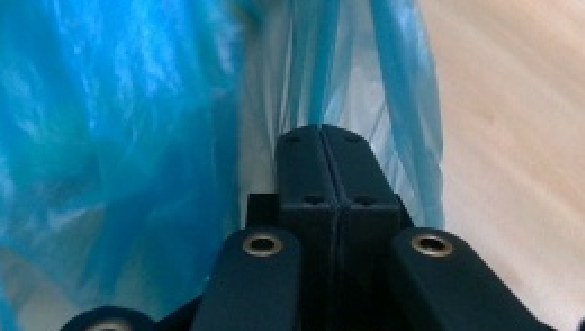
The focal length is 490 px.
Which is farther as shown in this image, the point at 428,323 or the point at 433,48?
the point at 433,48

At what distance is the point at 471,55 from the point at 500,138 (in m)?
0.059

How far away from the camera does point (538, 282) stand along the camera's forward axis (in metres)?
0.242

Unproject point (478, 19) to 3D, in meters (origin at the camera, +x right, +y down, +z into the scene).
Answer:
(0.119, -0.094, 0.315)

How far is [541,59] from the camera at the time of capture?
11.79 inches

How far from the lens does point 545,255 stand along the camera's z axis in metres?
0.248

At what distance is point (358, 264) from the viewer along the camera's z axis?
0.268ft

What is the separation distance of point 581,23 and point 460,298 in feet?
1.031

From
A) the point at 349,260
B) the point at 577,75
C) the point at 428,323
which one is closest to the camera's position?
the point at 428,323

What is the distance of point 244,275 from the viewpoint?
6.7 cm

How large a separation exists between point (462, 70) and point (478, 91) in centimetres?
1.6

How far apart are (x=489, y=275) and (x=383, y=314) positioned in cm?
1.9

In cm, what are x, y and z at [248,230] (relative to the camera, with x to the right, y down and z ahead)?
(-0.7, 1.0, 7.7)

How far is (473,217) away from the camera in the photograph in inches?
10.14

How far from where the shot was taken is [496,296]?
2.46 inches

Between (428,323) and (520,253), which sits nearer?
(428,323)

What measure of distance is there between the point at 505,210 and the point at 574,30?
13.6 centimetres

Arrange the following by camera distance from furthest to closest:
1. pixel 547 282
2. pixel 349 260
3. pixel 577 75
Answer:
pixel 577 75 > pixel 547 282 > pixel 349 260

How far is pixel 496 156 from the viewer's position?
0.893ft

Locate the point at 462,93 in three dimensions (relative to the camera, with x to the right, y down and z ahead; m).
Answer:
(0.099, -0.043, 0.290)

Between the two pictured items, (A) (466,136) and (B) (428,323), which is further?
(A) (466,136)

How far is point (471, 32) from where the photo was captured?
310 millimetres
